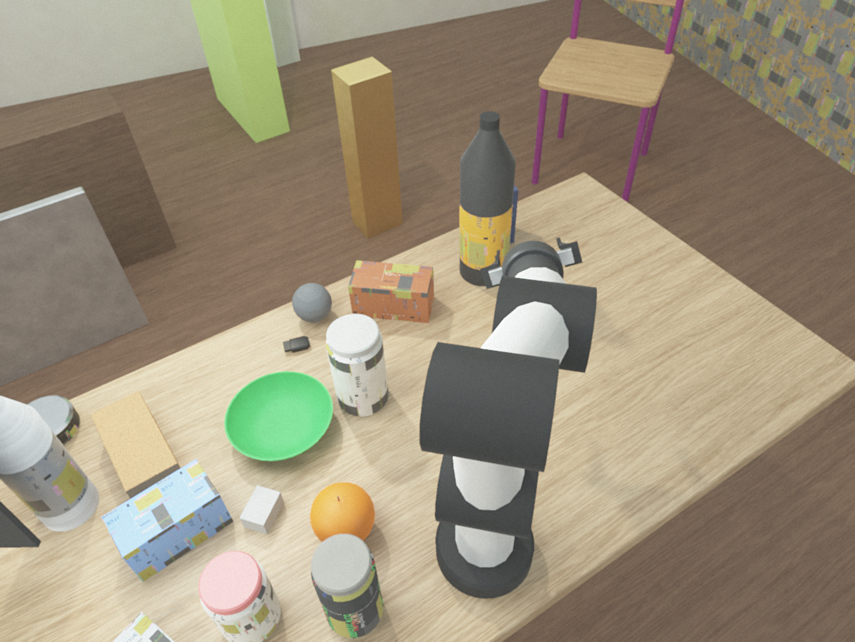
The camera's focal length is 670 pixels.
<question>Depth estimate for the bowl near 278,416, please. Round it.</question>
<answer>about 101 cm</answer>
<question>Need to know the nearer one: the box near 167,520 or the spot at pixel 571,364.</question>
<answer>the spot at pixel 571,364</answer>
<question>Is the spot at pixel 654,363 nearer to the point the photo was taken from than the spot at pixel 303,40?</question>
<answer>yes</answer>
